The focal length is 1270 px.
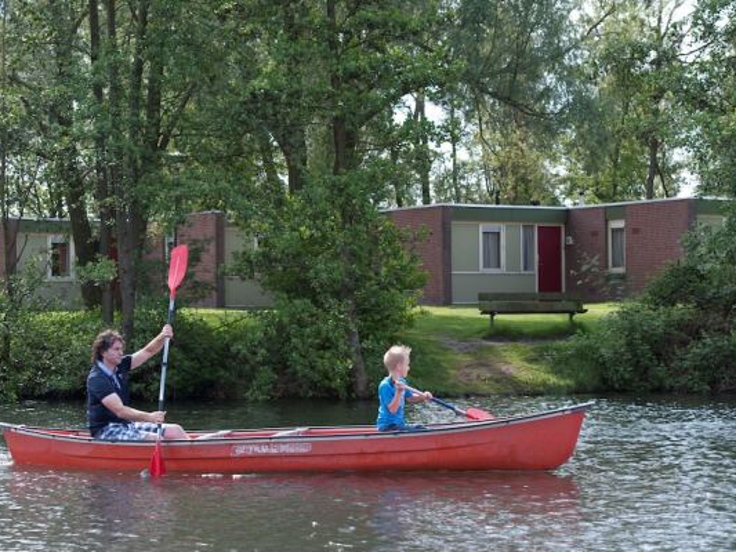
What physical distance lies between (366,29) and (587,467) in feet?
42.0

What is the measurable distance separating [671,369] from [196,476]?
13.7 metres

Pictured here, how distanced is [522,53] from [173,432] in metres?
16.6

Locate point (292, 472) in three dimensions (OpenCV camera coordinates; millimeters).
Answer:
(-953, 2470, 15945)

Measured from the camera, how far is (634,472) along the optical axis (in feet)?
51.8

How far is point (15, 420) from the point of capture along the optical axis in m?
22.2

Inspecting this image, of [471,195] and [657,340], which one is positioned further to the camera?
[471,195]

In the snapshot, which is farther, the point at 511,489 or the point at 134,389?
the point at 134,389

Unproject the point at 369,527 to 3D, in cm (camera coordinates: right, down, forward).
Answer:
(1, 251, 1264)

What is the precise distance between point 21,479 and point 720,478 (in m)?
8.60

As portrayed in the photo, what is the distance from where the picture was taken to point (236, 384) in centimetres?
2612

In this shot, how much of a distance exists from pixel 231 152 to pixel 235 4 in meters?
3.10

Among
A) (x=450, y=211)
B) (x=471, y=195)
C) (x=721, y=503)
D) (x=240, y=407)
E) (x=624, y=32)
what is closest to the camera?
(x=721, y=503)

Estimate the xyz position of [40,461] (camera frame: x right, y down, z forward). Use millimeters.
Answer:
(-4345, 2466, 16836)

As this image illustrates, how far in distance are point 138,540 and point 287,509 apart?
79.4 inches

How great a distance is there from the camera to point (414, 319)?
28.2m

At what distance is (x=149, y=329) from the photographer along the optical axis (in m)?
25.9

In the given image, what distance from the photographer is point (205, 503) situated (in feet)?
46.7

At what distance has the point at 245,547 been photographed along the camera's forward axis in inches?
462

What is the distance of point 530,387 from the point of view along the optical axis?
25.7 m

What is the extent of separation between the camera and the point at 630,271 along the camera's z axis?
38.3m

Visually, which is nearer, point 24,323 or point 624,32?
point 24,323

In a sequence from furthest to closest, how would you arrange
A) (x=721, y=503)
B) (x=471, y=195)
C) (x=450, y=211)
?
(x=471, y=195), (x=450, y=211), (x=721, y=503)
